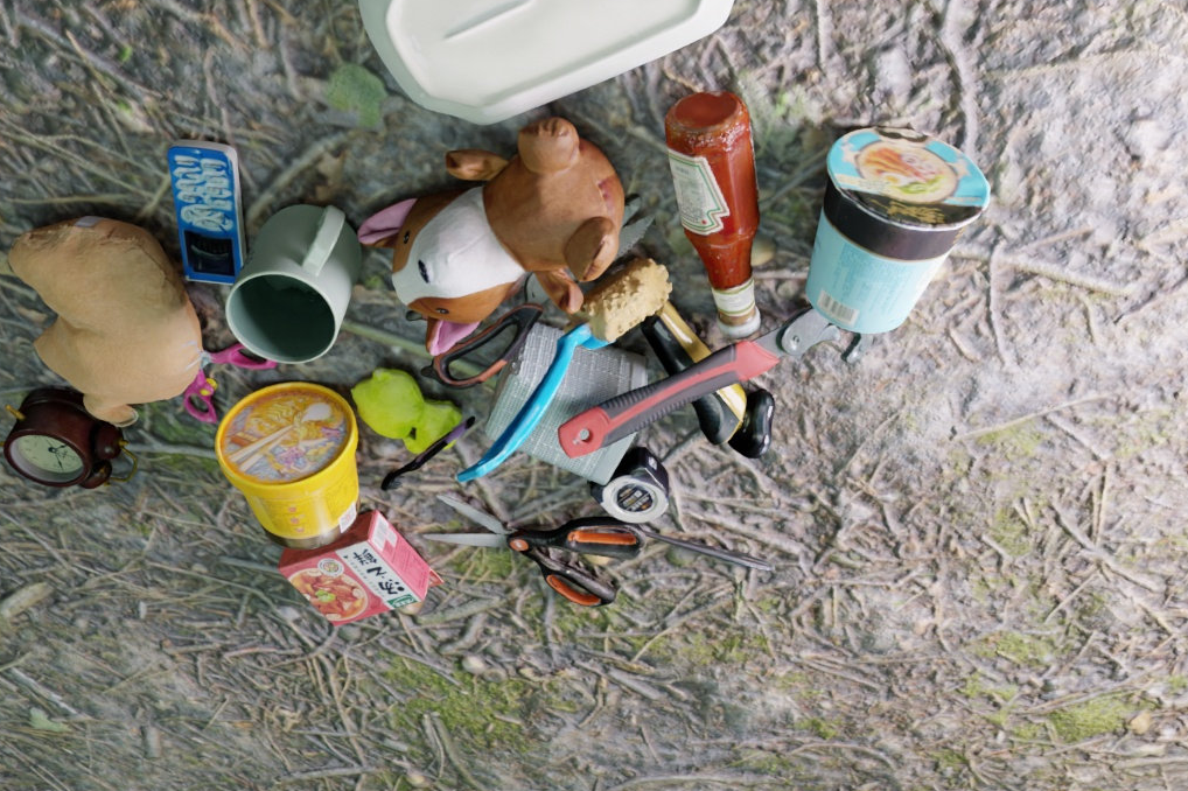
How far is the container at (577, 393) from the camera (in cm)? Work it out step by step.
Opposite edges: (496, 390), (636, 435)
Real size across the view ≈ 12.2 cm
Size in the image = √((636 - 496)² + (435 - 390)²) = 147 px
Focal length ≈ 1070 px
Depth = focal length × real size / size in the image = 1070 × 12.2 / 147 = 88.8 cm
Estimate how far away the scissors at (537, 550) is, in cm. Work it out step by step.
Opposite edges: (433, 534), (599, 606)
Real size across the view ≈ 18.0 cm
Size in the image = √((599 - 433)² + (606 - 534)²) = 181 px
Depth = focal length × real size / size in the image = 1070 × 18.0 / 181 = 106.4 cm
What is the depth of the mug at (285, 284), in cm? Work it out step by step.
Opposite edges: (329, 205), (266, 359)
Real size across the view ≈ 12.5 cm
Size in the image = √((329 - 266)² + (359 - 205)²) = 166 px
Depth = focal length × real size / size in the image = 1070 × 12.5 / 166 = 80.6 cm
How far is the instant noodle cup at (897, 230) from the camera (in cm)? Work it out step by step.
Opposite edges: (886, 128), (886, 332)
Real size across the view ≈ 14.7 cm
Size in the image = 332 - 128 = 204 px
Depth = focal length × real size / size in the image = 1070 × 14.7 / 204 = 77.1 cm
